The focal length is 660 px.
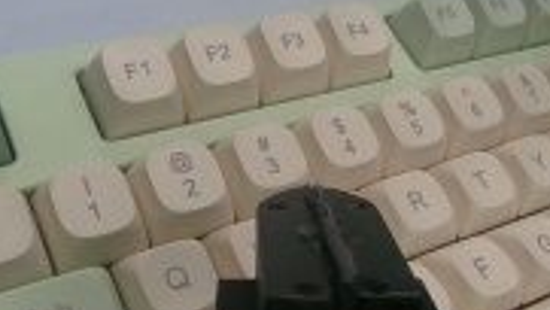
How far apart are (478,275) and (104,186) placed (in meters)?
0.077

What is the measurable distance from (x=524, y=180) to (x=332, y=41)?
0.055m

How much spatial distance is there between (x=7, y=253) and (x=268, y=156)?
54 mm

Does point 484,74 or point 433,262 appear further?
point 484,74

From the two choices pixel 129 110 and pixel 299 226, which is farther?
pixel 129 110

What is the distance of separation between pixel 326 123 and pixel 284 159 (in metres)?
0.015

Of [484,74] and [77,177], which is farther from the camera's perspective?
[484,74]

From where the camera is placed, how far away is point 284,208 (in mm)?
97

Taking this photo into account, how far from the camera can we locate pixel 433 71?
0.583 ft

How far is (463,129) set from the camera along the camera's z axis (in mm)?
158

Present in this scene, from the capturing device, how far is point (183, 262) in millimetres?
119

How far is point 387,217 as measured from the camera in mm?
140

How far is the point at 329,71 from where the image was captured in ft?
0.532

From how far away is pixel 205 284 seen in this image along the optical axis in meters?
0.118

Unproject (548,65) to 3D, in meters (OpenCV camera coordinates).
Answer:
(0.071, -0.023, 0.180)

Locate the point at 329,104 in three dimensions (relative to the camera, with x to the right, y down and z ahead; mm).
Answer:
(13, -11, 160)

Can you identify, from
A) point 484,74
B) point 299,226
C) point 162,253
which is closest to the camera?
point 299,226

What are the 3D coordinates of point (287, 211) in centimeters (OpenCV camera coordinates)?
(0.2, 0.8, 9.6)

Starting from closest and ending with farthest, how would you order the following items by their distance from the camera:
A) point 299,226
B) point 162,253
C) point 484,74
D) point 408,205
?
point 299,226 < point 162,253 < point 408,205 < point 484,74

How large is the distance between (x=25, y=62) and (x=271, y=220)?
0.079 m

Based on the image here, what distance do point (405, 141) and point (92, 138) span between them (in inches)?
2.68

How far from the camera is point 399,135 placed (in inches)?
5.91

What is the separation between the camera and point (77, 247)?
0.378 ft
